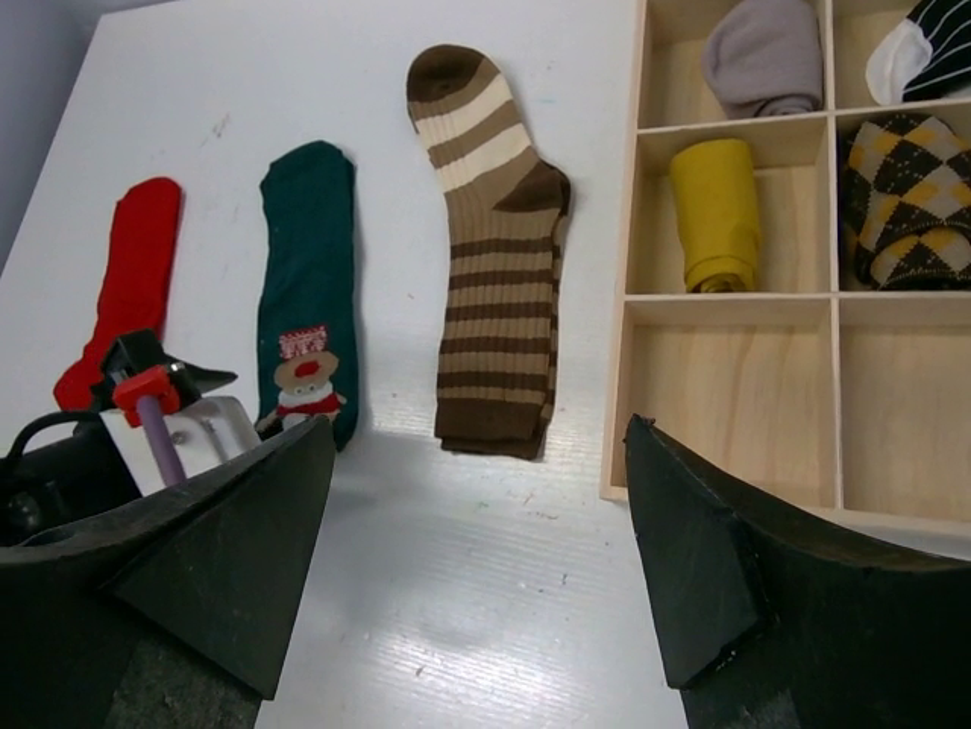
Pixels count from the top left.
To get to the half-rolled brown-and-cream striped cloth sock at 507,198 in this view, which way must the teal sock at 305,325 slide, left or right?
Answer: right
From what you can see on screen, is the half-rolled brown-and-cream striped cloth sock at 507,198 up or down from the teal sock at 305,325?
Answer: up
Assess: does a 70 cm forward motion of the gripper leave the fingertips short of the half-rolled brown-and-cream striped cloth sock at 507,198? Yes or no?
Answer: no
